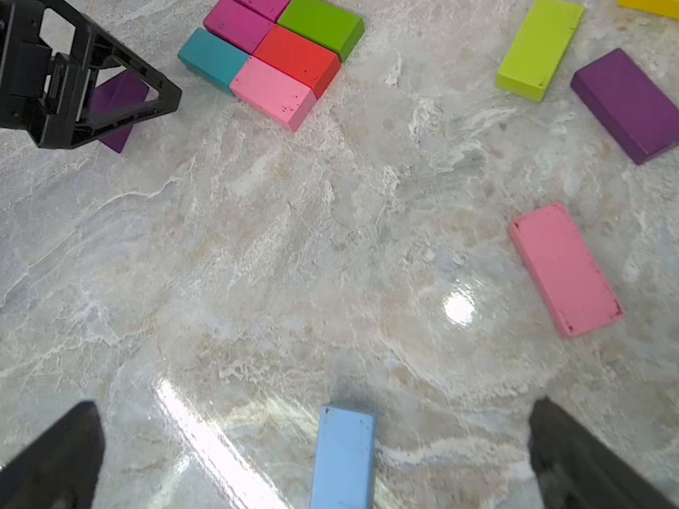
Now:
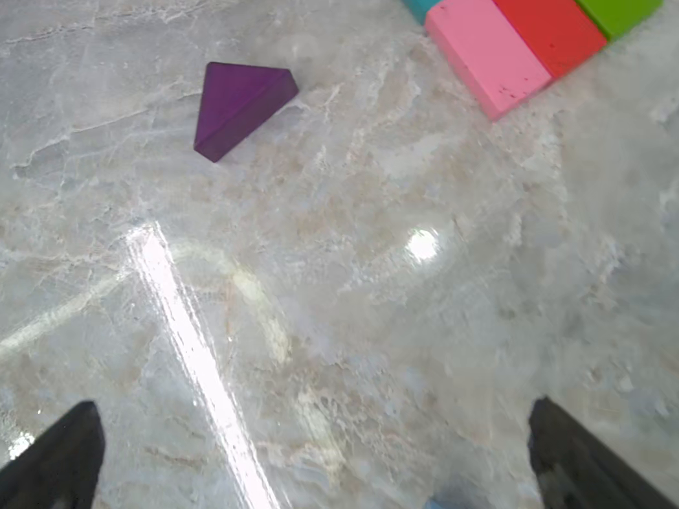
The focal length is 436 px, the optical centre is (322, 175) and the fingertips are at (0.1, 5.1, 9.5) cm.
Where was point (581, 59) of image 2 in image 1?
[332, 71]
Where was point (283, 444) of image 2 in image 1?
[217, 416]
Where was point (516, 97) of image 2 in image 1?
[293, 109]
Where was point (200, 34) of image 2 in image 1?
[101, 166]
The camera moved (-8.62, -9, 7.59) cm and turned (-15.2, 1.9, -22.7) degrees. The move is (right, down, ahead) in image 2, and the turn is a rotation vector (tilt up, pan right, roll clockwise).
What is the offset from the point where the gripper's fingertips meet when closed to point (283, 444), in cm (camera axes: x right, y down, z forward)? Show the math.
Same point in image 1: (217, 416)
Lens distortion: small
With the camera's turn undone = (217, 416) rotated by (15.2, -1.9, 22.7) degrees = (155, 231)
Parallax in y = 231 - 444 = -213 px
Pixels from centre = 231 - 175 = 56 px
Depth = (focal length · move down - pixels from centre · move ahead) / parallax = (436 · (-9) - 56 · 7.59) / (-213) = (-3924 - 425.04) / (-213) = -4349.04 / (-213) = 20.4 cm
Right of the camera ≈ -1.8 cm
Down from the camera ≈ 11.7 cm
Offset = (right, down, depth) - fingertips = (-1.8, 11.7, 20.4) - (0.1, 5.1, 9.5) = (-1.9, 6.6, 10.9) cm
Would closing now pinch that exact spot? no
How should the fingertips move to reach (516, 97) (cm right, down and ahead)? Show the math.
Same point in image 1: (293, 109)
Lens distortion: small
With the camera's turn undone = (293, 109) rotated by (15.2, -1.9, 22.7) degrees = (330, -24)
Parallax in x = 330 - 516 = -186 px
Pixels from centre = 330 - 322 = 8 px
Depth = (focal length · move right - pixels from centre · move ahead) / parallax = (436 · (-8.62) - 8 · 7.59) / (-186) = (-3758.32 - 60.72) / (-186) = -3819.04 / (-186) = 20.5 cm
Right of the camera ≈ 9.1 cm
Down from the camera ≈ -3.4 cm
Offset = (right, down, depth) - fingertips = (9.1, -3.4, 20.5) - (0.1, 5.1, 9.5) = (9.0, -8.5, 11.0) cm
Would closing now pinch that exact spot? no
